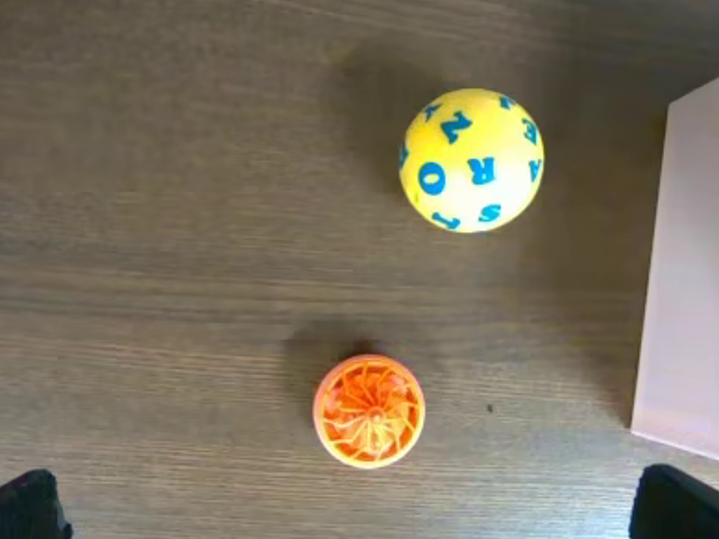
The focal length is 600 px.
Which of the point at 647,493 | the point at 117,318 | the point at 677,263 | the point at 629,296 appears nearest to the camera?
the point at 647,493

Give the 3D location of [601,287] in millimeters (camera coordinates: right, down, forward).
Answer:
(131, 10, 326)

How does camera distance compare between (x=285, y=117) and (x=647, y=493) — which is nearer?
(x=647, y=493)

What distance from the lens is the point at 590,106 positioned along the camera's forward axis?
0.335 m

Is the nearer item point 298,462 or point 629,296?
point 298,462

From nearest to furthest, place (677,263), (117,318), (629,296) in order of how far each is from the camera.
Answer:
(117,318) < (677,263) < (629,296)

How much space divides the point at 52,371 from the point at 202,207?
105mm

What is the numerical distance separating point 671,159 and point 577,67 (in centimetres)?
7.2

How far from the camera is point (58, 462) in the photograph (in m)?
0.275

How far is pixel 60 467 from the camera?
275mm

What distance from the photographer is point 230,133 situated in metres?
0.302

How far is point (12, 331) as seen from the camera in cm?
27.8

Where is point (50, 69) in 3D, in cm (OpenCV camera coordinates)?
(-15.0, -9.7, 29.2)

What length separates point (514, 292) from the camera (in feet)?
1.042

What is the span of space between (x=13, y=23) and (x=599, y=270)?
1.061 feet

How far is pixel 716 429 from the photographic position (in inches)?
10.25

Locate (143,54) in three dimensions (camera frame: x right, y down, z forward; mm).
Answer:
(-107, -107, 300)

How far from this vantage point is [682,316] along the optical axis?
296 mm

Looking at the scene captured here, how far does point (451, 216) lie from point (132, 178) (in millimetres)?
155

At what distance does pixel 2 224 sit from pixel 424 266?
205 mm

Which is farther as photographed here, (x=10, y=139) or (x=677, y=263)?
(x=677, y=263)

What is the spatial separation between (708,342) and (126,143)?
0.291 m

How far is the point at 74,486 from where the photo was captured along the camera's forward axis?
27.5 cm
